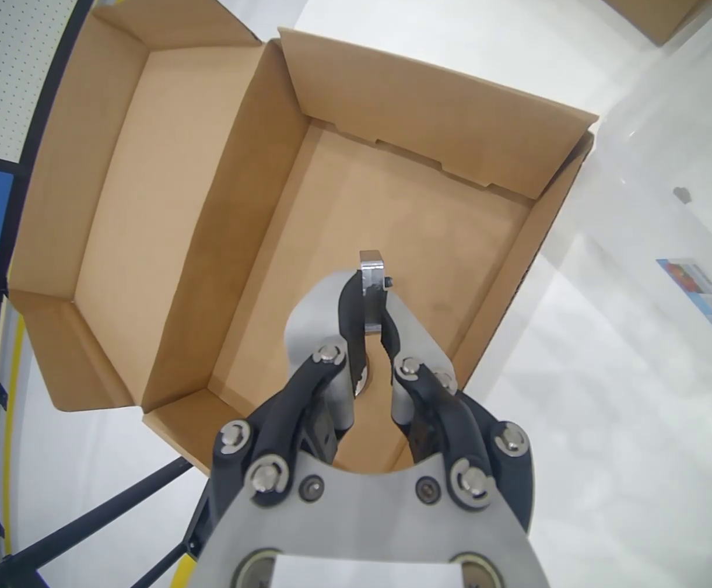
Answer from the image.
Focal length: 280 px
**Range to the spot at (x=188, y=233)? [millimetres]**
I'd estimate 215 millimetres.

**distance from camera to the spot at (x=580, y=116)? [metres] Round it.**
Maybe 0.13 metres.

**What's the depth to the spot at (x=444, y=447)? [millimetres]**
Somewhere near 68 millimetres.

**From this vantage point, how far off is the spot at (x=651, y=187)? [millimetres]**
Depth: 179 millimetres.

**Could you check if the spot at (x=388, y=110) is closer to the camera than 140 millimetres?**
nope

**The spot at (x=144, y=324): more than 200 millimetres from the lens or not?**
yep

